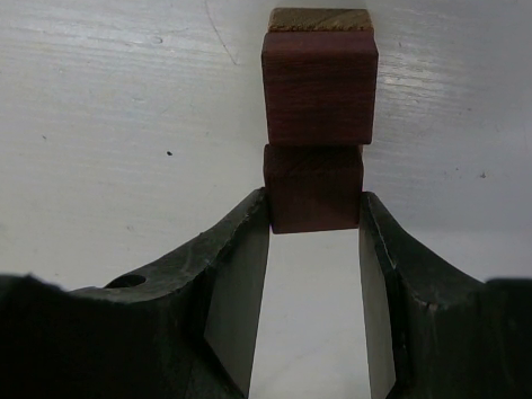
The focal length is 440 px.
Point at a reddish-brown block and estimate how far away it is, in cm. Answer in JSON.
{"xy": [313, 173], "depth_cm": 13.2}
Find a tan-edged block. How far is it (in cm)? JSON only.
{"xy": [320, 19], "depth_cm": 12.7}
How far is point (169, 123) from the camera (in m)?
0.16
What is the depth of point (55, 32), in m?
0.13
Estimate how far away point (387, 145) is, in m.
0.17
